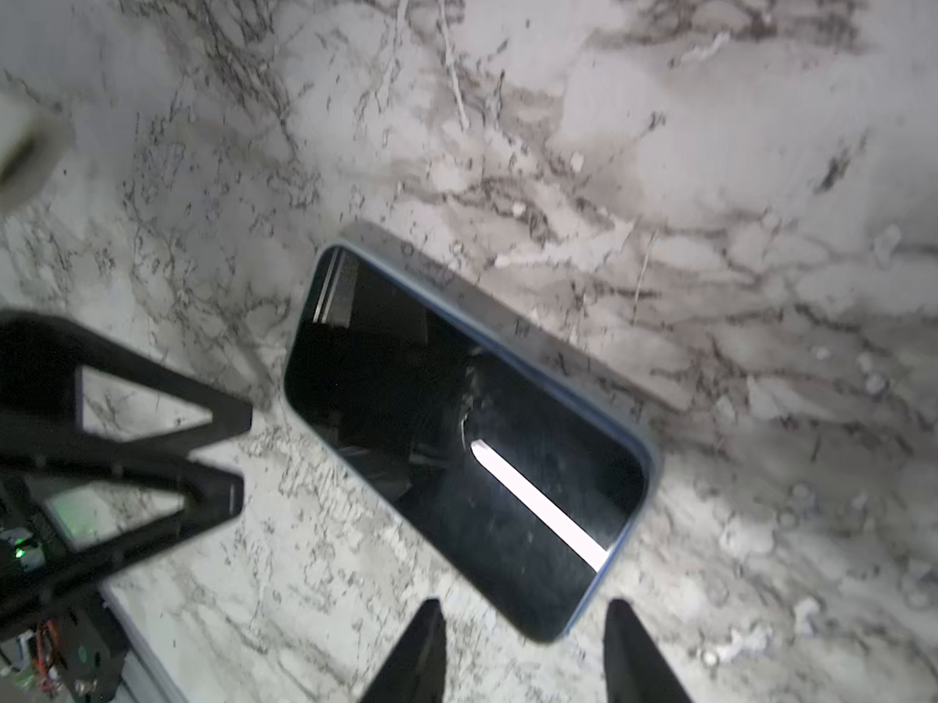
[request] How long is the phone physically, in m? Roughly is fine.
[reply] 0.15
[request] What's the actual width across the phone, in m? Roughly is fine.
[reply] 0.07
